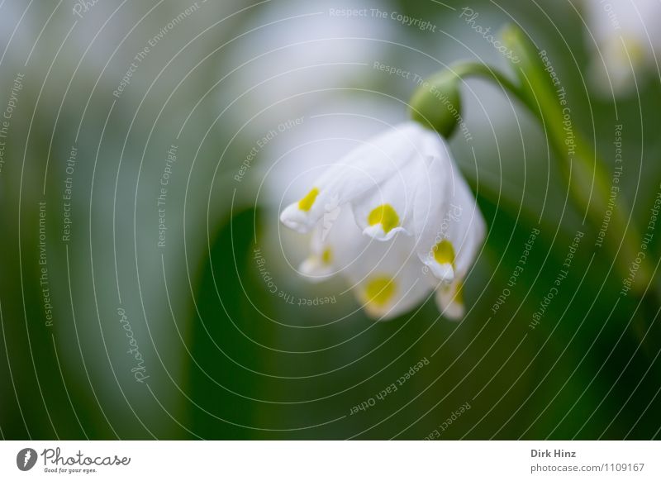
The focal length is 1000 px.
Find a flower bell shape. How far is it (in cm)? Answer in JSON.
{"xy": [392, 223], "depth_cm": 10.8}
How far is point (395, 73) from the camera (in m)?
0.121
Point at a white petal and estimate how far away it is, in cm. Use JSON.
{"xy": [356, 174], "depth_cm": 11.1}
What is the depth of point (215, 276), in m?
0.122
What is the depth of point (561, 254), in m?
0.120
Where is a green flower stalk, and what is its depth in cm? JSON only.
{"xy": [558, 135], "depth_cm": 12.1}
